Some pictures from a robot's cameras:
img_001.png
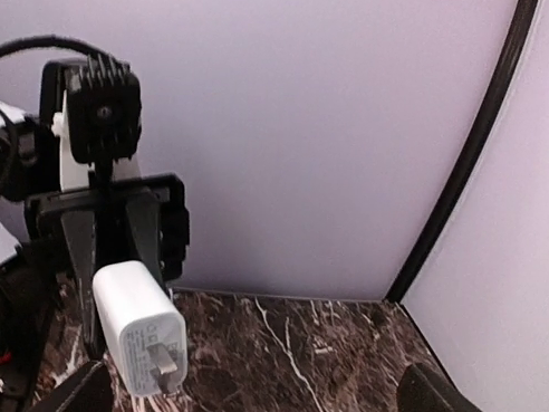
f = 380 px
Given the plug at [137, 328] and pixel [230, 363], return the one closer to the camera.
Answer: the plug at [137, 328]
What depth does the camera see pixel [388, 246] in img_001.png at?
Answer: 81 cm
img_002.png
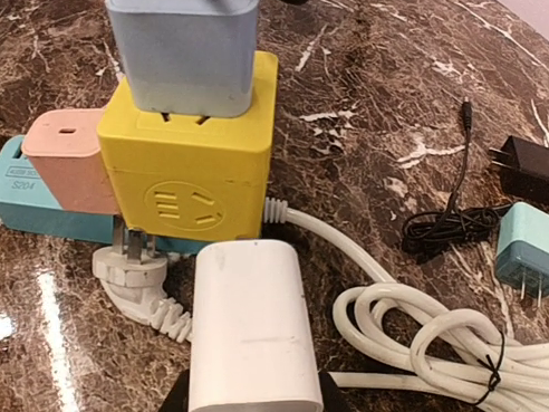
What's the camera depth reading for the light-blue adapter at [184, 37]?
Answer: 10 cm
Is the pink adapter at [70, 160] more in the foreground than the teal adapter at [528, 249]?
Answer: yes
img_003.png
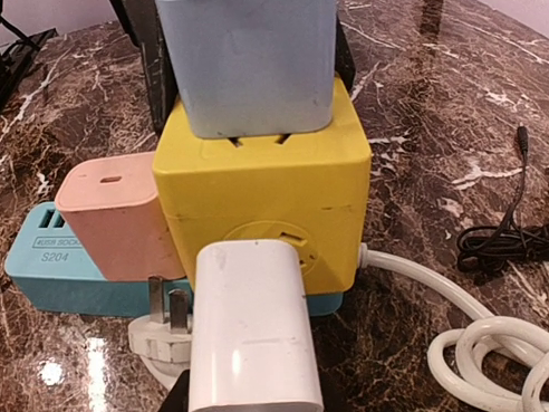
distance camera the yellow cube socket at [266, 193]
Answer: 10 cm
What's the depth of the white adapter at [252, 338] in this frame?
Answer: 7 cm
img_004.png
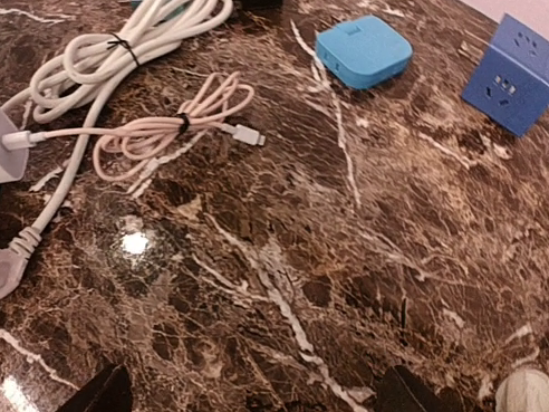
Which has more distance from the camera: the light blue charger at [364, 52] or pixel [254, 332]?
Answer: the light blue charger at [364, 52]
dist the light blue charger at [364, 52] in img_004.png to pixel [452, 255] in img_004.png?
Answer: 15 cm
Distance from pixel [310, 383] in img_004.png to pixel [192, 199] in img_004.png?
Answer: 12 cm
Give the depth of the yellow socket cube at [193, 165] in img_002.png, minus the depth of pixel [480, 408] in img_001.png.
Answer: -46 cm
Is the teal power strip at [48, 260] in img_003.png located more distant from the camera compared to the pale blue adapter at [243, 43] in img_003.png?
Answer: yes
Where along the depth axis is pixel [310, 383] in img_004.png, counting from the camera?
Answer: 18 cm
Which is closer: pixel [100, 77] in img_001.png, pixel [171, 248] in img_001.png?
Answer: pixel [100, 77] in img_001.png
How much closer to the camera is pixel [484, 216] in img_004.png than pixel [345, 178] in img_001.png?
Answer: 47 cm
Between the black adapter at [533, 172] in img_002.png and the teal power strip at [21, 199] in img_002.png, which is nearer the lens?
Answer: the teal power strip
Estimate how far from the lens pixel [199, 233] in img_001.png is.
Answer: 67 cm
